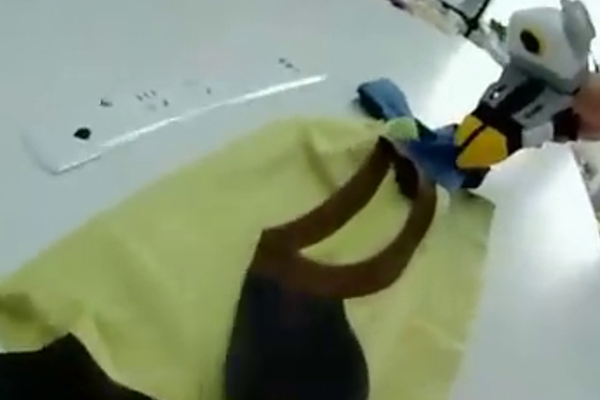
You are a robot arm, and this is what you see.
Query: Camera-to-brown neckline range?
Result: 0.184 m
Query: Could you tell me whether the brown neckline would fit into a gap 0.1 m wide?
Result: yep
